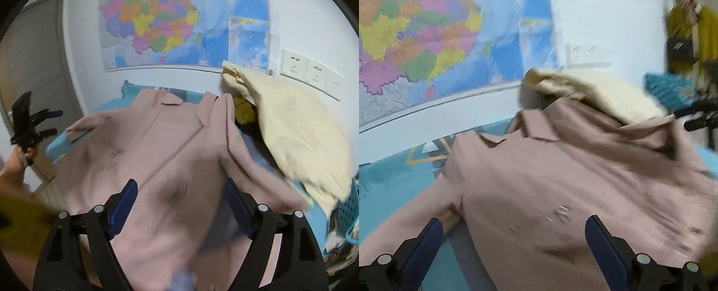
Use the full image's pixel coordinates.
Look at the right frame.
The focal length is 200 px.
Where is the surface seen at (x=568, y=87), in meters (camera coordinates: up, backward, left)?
(0.155, -0.512, -0.081)

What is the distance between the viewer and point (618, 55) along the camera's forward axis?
2.425 feet

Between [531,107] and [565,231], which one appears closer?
[565,231]

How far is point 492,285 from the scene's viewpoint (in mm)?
173

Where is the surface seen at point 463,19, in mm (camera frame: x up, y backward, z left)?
(324, -396, 173)

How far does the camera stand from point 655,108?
0.556 metres

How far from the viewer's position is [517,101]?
1.853 ft

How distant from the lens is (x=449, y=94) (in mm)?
451

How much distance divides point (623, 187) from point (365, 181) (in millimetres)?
586

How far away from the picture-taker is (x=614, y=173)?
13.73 inches

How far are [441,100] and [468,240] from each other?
0.359 metres

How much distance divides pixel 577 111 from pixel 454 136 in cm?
33.0

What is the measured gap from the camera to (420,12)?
0.331 meters

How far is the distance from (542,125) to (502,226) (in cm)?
33.1

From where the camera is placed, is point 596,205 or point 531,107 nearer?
point 596,205

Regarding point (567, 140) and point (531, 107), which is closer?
point (567, 140)

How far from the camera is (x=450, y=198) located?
271 millimetres
